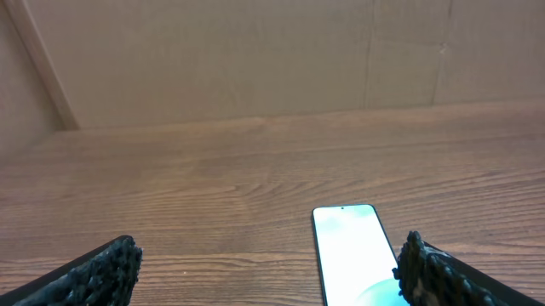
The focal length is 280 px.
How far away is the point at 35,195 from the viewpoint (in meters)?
0.437

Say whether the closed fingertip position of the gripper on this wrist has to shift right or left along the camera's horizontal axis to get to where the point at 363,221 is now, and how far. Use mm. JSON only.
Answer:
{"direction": "right", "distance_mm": 104}

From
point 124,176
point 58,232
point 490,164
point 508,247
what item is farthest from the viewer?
point 124,176

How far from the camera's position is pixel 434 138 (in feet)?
1.553

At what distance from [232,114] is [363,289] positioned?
1.543 feet

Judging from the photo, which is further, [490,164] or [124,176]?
[124,176]

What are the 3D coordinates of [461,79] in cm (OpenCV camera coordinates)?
(39.4, -15.5, 57.5)

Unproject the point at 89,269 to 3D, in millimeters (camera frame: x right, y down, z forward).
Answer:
(-48, 31, 72)

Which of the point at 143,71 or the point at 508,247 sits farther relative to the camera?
the point at 143,71

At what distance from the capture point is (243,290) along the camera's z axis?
265 mm

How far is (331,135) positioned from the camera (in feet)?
1.706

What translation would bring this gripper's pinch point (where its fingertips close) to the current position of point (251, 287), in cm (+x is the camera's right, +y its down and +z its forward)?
(-2.0, 9.6, 17.2)

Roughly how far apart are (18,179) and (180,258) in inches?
15.84

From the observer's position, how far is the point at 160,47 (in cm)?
56.2

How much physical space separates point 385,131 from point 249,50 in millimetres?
309

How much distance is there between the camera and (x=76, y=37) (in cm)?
55.9

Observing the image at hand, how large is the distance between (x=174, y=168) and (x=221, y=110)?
206 millimetres

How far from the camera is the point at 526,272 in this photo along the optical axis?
25.4 centimetres

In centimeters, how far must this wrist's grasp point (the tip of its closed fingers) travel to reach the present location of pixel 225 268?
21.8

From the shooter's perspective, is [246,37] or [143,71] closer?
[246,37]

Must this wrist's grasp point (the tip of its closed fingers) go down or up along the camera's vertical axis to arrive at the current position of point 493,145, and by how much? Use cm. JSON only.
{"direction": "up", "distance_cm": 4.6}

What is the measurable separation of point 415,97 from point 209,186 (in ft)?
1.551

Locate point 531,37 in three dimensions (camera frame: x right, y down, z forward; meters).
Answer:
(0.500, -0.224, 0.532)

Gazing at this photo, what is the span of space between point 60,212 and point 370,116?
0.564m

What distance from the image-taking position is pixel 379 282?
0.250 m

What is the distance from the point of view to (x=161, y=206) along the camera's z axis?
1.266 ft

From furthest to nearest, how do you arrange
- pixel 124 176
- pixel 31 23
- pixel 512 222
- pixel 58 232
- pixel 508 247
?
pixel 31 23 → pixel 124 176 → pixel 58 232 → pixel 512 222 → pixel 508 247
